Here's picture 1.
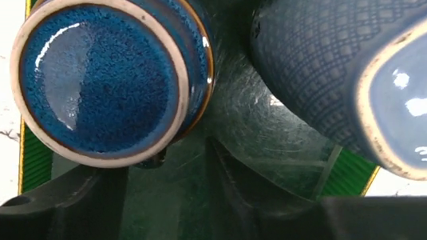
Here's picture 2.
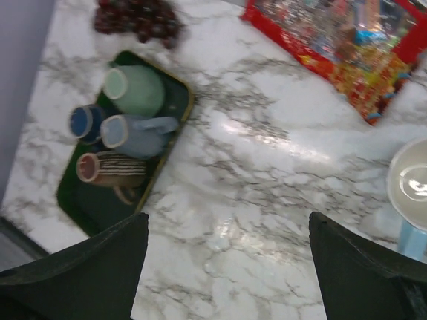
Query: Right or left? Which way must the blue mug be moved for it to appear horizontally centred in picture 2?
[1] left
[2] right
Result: [2]
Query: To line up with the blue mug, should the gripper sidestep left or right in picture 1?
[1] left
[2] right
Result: [1]
